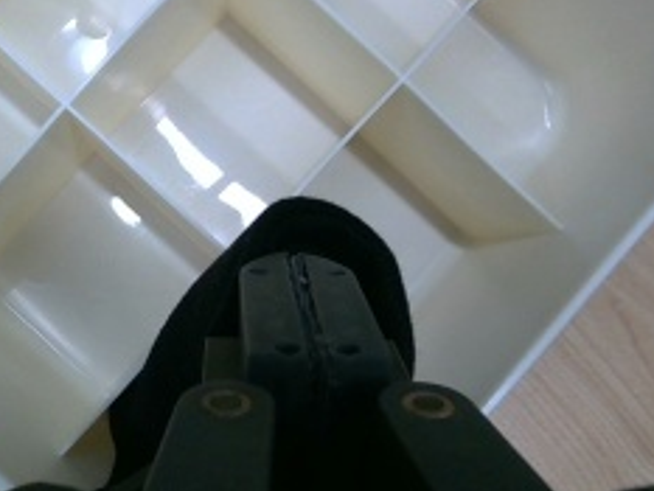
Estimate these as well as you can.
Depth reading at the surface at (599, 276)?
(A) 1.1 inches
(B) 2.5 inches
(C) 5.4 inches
(C)

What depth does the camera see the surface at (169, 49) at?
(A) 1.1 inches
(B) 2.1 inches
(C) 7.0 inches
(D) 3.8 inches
(C)

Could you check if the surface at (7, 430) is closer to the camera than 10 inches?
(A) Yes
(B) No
(A)

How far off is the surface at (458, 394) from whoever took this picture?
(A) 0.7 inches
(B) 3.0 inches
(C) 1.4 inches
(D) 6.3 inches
(B)

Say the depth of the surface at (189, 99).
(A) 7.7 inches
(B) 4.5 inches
(A)

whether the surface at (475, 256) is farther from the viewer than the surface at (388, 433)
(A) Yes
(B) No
(A)

